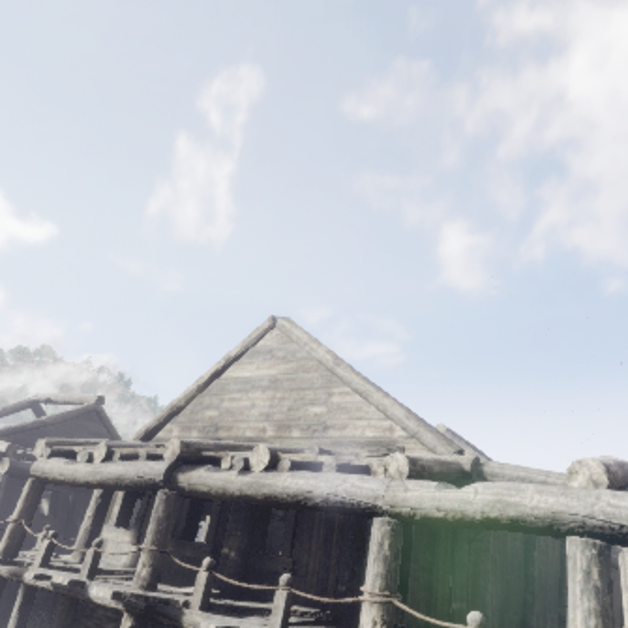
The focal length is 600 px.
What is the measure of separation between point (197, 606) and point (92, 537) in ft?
19.9

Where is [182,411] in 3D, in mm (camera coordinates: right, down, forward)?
(-3255, 2487, 14314)

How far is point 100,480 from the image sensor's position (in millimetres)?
11033

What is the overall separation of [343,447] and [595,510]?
17.7ft

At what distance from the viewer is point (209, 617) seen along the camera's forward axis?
8.19 metres

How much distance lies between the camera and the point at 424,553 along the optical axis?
30.7 feet

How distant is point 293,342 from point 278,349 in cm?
41

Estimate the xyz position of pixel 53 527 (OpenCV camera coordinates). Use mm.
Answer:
(-9487, 7834, 19940)

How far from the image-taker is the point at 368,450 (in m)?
10.3

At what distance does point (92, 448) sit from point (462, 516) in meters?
7.93

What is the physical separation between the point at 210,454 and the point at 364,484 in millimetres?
3244

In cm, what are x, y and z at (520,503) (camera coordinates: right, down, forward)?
(234, 224, 694)

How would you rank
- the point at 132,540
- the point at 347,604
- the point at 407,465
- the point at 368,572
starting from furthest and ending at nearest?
the point at 132,540 > the point at 347,604 > the point at 407,465 > the point at 368,572

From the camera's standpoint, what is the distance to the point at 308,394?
1233 cm

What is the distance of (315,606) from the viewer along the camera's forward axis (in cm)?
992

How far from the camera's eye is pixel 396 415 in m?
11.0

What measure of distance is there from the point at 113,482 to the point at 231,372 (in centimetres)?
406

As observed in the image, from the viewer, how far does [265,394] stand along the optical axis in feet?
42.6

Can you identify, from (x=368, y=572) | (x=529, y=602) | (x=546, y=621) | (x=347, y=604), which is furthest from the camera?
(x=546, y=621)

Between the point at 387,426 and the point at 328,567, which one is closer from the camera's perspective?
the point at 328,567

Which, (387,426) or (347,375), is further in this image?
(347,375)

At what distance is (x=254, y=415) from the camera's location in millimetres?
12946

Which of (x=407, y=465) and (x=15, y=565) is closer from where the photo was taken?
(x=407, y=465)
